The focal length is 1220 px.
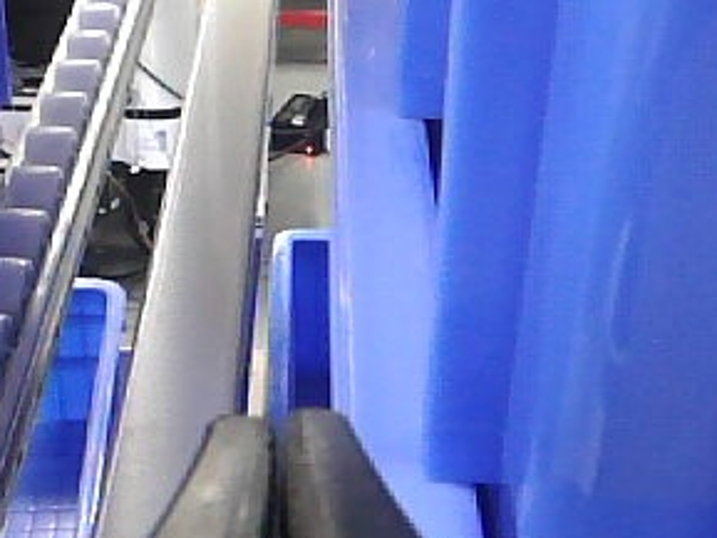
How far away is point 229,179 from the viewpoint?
1.750 feet

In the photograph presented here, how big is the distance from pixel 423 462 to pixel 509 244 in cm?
3.7

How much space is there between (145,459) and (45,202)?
0.424 ft

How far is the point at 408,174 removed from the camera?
24.4 cm

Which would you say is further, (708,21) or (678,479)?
(678,479)

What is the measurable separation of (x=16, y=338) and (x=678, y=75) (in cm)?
33.1

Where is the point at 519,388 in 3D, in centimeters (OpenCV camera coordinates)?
(2.1, 1.6, 16.5)

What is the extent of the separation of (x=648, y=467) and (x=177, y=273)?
34.9 centimetres

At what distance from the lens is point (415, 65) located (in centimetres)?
25.8

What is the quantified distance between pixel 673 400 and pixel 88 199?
38.3 cm

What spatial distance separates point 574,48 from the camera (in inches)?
5.37

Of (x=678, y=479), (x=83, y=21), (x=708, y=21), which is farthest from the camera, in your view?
(x=83, y=21)

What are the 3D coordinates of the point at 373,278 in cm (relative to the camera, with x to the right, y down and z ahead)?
(0.3, 0.2, 21.5)

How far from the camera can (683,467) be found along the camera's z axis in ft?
0.477

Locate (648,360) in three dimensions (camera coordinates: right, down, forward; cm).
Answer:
(3.2, 1.0, 14.0)

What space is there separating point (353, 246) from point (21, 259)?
0.801ft

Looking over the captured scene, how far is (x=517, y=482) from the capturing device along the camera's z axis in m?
0.165

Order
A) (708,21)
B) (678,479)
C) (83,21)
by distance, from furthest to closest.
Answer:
(83,21) → (678,479) → (708,21)

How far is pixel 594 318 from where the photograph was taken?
0.139 meters

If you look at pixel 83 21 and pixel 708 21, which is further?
pixel 83 21

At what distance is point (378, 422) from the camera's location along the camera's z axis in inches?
7.25

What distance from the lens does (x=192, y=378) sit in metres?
0.425
